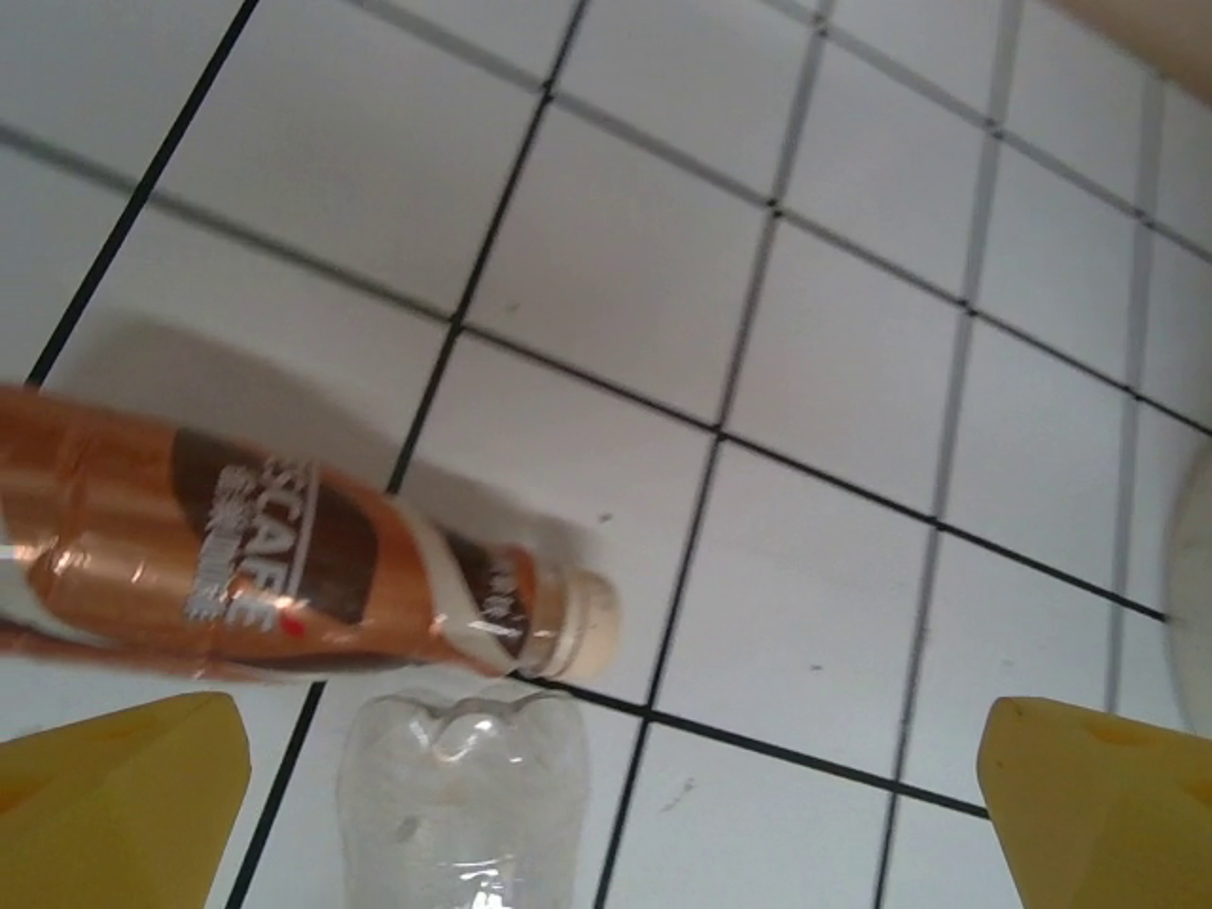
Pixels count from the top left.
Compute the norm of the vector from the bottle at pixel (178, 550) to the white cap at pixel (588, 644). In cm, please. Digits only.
10.5
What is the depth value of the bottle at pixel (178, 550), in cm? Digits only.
15.4
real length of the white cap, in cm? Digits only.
3.0
